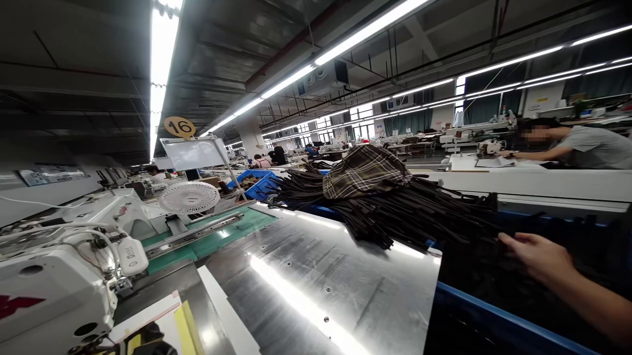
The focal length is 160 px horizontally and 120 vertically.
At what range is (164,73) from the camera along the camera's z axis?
1.532m

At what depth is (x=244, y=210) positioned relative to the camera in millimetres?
831

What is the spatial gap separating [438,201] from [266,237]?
2.078 ft

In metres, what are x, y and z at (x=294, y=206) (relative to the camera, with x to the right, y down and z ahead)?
(-0.121, 0.205, 0.858)

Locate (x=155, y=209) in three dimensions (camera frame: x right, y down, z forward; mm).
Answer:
(-799, 210, 753)

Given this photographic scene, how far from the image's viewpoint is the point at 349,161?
0.784 m

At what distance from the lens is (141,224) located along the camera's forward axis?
635 mm

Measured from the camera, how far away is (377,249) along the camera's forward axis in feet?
1.386

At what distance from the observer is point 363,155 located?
30.34 inches

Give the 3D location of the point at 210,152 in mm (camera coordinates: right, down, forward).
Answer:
(-638, -202, 931)

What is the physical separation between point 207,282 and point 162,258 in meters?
0.276

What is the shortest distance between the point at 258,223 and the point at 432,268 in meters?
0.569

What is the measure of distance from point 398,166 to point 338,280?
544 millimetres

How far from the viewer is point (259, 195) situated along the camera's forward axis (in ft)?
4.506

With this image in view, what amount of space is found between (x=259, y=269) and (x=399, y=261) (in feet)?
1.096

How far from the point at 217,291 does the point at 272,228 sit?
0.267 meters

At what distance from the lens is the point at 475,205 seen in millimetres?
689

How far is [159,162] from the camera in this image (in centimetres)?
234.0
